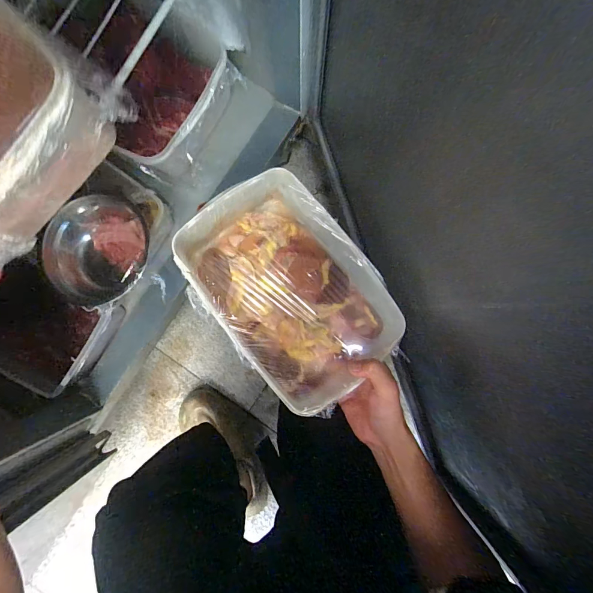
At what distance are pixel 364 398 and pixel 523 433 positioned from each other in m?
0.16

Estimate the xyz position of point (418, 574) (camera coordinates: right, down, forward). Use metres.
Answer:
(0.133, 0.303, 0.370)

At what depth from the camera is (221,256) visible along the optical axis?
454 millimetres

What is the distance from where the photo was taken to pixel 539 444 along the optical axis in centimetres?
29.2

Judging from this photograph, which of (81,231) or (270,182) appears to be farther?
(81,231)

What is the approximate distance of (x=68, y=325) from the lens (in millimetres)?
589

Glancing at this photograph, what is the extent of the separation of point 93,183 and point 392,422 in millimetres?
537

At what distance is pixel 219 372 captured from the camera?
0.80 meters

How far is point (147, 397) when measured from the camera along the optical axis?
2.667 feet

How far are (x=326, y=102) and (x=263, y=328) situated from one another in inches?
15.26

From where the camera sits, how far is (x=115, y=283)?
0.56 m

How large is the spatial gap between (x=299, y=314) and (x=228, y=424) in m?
0.46

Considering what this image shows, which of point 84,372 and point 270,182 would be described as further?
point 84,372

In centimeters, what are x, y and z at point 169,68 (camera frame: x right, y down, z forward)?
(-21.0, -37.8, 56.3)

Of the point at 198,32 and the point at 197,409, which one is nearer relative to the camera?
the point at 198,32

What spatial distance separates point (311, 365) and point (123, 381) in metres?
0.38

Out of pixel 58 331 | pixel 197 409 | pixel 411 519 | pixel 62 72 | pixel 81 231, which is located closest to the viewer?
pixel 62 72

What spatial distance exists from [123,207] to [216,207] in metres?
0.21

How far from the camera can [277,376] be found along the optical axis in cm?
43.4

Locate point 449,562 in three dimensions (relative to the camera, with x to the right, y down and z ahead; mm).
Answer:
(160, 276, 353)

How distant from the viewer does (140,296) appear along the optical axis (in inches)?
24.36

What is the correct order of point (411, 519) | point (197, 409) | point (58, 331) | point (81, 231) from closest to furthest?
1. point (411, 519)
2. point (81, 231)
3. point (58, 331)
4. point (197, 409)

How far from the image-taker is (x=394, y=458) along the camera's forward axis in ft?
1.31
